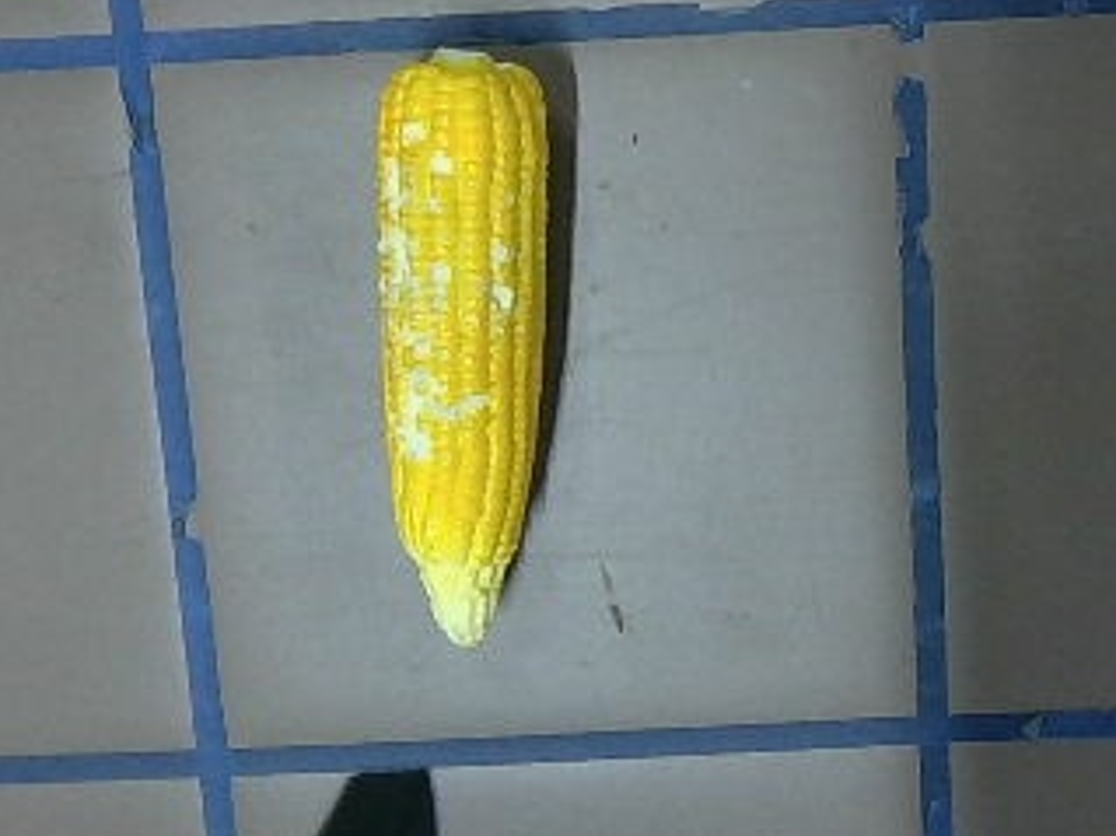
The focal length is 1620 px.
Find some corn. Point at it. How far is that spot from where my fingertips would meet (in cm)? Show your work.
Where the fingertips would meet: pixel (919, 801), depth: about 16.0 cm
Corn: pixel (460, 117), depth: about 45.9 cm
Forward = object depth - fingertip depth = 45.9 - 16.0 = 29.9 cm
Right of the fingertips: about -10.7 cm
Down from the fingertips: about -8.7 cm
Total distance = sqrt(forward^2 + right^2 + down^2) = sqrt(29.9^2 + (-10.7)^2 + (-8.7)^2) = 32.9 cm
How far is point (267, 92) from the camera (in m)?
0.50
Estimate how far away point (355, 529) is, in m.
0.52
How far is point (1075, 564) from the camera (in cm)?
52.5
